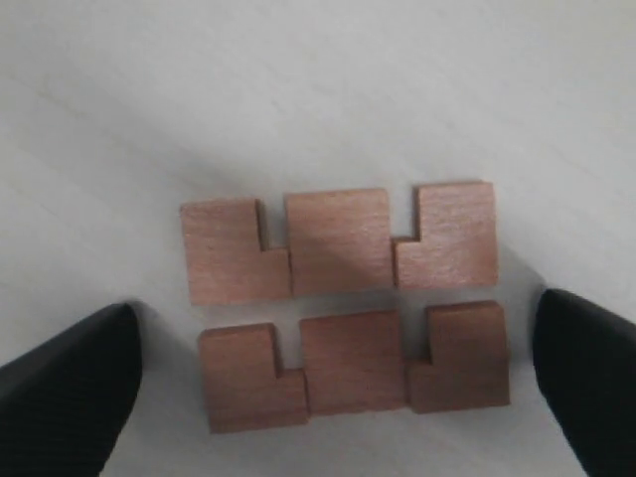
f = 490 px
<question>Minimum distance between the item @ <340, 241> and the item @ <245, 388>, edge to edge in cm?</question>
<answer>About 1cm.</answer>
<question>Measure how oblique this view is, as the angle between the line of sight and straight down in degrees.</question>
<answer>About 9 deg.</answer>
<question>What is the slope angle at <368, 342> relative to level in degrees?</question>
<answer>About 3 deg.</answer>
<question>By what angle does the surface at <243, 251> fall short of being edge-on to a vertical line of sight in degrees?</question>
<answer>About 90 deg.</answer>
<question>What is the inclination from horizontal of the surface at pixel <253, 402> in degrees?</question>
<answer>About 2 deg.</answer>
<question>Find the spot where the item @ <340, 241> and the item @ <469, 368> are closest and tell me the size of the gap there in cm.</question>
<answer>About 1cm.</answer>
